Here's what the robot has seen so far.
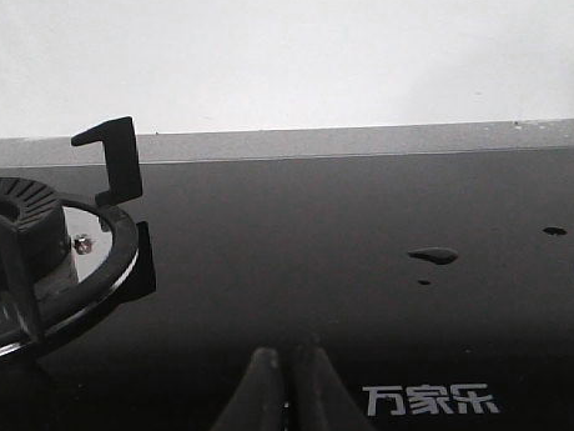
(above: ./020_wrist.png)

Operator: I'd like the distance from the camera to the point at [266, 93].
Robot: 539 millimetres from the camera.
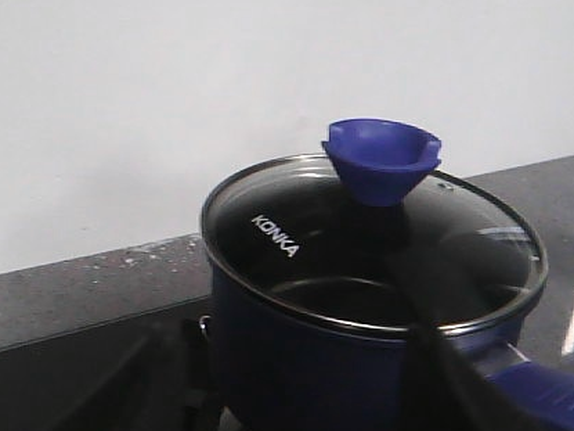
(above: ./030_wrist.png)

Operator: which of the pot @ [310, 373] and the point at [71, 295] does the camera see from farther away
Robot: Looks like the point at [71, 295].
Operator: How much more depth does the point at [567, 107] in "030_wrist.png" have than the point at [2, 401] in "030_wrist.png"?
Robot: Around 366 millimetres deeper.
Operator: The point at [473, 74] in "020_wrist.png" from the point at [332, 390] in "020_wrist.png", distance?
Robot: Straight line: 499 millimetres.
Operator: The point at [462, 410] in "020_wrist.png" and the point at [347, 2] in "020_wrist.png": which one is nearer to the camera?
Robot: Should be the point at [462, 410] in "020_wrist.png".
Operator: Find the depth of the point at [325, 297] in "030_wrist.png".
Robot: Its depth is about 279 millimetres.
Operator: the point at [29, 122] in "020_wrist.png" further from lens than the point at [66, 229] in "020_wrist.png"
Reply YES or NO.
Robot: YES
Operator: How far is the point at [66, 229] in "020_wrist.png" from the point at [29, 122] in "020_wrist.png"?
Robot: 262 millimetres
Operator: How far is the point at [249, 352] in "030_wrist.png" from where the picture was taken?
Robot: The depth is 308 millimetres.
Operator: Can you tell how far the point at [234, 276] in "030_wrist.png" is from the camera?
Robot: Roughly 293 millimetres from the viewpoint.
